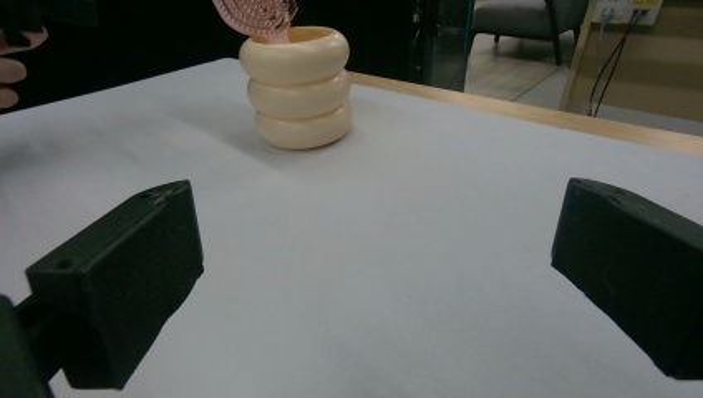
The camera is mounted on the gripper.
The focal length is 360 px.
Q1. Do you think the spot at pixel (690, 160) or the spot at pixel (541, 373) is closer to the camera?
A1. The spot at pixel (541, 373).

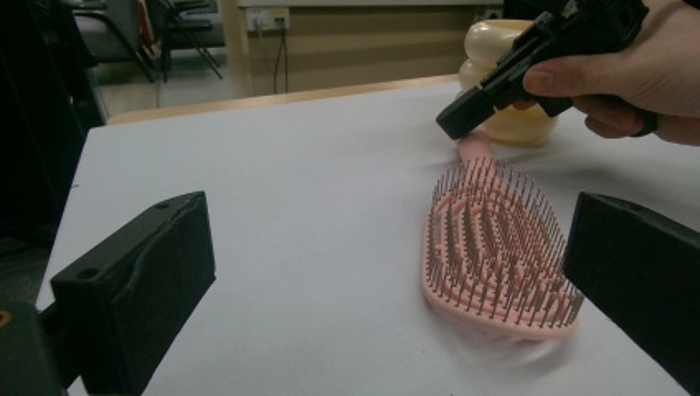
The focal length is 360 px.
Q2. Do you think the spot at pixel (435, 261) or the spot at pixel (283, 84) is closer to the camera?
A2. The spot at pixel (435, 261).

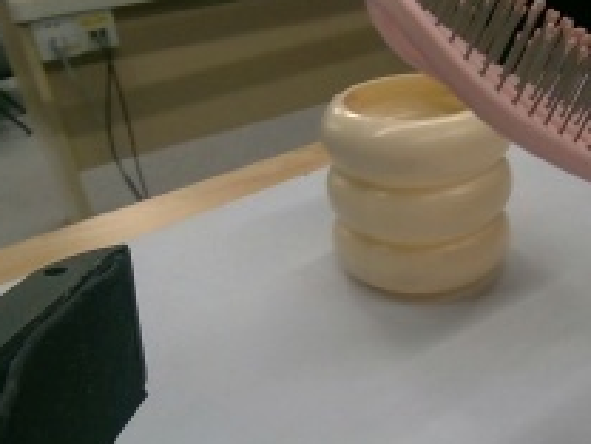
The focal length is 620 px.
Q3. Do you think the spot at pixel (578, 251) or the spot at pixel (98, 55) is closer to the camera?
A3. The spot at pixel (578, 251).

